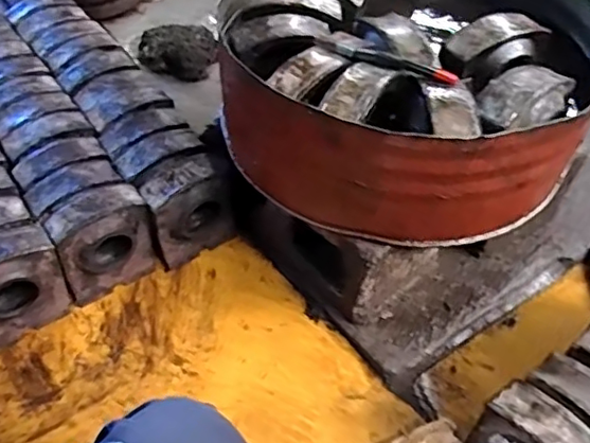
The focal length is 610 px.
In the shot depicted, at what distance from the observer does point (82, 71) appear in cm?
112.8

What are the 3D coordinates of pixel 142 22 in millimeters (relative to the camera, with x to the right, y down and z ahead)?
(-394, -513, 1520)

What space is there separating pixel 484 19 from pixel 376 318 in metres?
0.47

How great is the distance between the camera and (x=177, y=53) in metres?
1.33

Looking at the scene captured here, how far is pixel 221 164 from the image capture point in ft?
3.26

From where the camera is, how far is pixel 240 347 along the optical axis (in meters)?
0.97

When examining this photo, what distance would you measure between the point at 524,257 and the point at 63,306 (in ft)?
2.52

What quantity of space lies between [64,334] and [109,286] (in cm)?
10.5

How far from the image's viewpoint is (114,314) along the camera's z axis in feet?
3.26

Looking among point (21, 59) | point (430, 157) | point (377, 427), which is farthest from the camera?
point (21, 59)

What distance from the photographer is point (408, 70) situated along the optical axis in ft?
2.72

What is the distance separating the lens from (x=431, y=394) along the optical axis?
37.05 inches

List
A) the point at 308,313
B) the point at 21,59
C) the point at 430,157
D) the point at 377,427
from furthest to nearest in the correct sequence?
the point at 21,59, the point at 308,313, the point at 377,427, the point at 430,157

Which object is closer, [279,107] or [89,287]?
[279,107]

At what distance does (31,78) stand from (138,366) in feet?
1.96

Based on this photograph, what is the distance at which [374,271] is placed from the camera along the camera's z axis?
887 millimetres

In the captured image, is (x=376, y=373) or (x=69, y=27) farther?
(x=69, y=27)

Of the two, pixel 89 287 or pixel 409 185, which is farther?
pixel 89 287

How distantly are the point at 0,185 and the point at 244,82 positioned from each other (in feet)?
1.45

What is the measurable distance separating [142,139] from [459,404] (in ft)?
2.10

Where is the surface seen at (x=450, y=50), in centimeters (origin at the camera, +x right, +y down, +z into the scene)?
(21.8, -24.3, 88.7)

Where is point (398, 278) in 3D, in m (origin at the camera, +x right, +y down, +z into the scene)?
(0.154, 0.085, 0.968)

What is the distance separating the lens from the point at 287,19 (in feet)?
2.90
